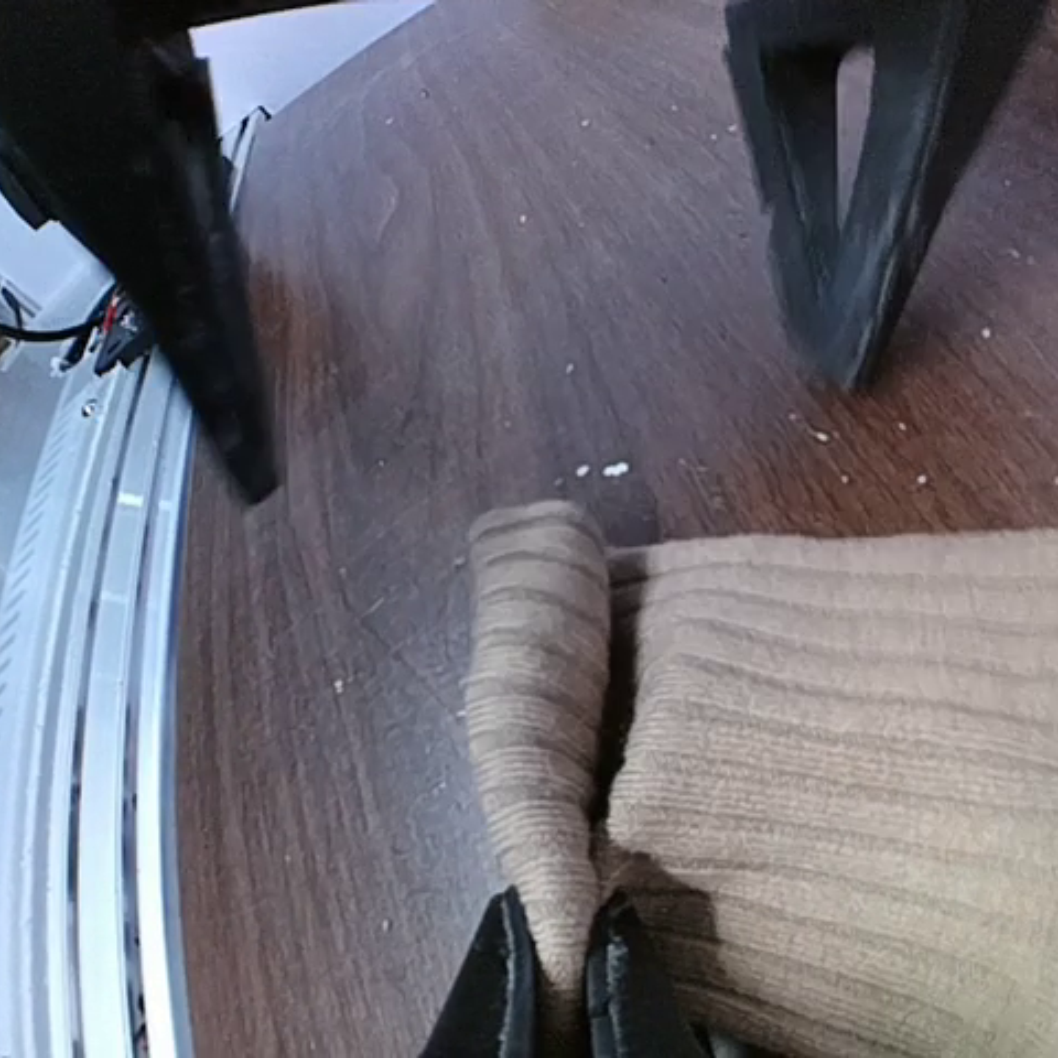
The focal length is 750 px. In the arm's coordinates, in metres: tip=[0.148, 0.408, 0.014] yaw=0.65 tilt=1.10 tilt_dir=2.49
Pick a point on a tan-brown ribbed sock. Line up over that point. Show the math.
Tan-brown ribbed sock: pixel (929, 792)
Where the gripper would land: (581, 926)
Error right in the picture ≈ 0.051 m
Error up in the picture ≈ 0.010 m
Picture right, in the arm's axes = (cos(yaw), sin(yaw)) = (cos(0.65), sin(0.65)) = (0.796, 0.605)
Picture up, in the arm's axes = (-sin(yaw), cos(yaw)) = (-0.605, 0.796)
Move = error right × picture right + error up × picture up = 0.051 × (0.796, 0.605) + 0.010 × (-0.605, 0.796) = (0.035, 0.039) m
New position = tip + move = (0.148, 0.408) + (0.035, 0.039) = (0.183, 0.447) m
Distance to move = √(0.035² + 0.039²) = 0.052 m
Lined up already (within 0.02 m)? 0.052 ≥ 0.02, so no
